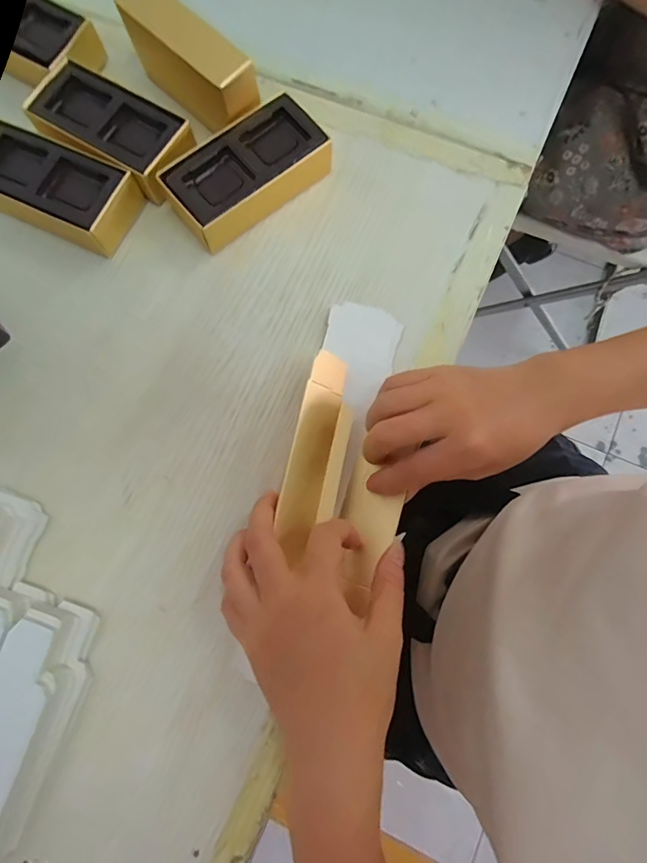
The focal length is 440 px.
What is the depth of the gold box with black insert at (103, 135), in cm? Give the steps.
Opposite edges: (41, 82), (171, 162)
Real size ~ 11.5 cm
Size in pixels = sqrt((171 - 41)**2 + (162 - 82)**2) = 153 px
Distance = focal length * real size / size in pixels = 440 * 11.5 / 153 = 33.1 cm
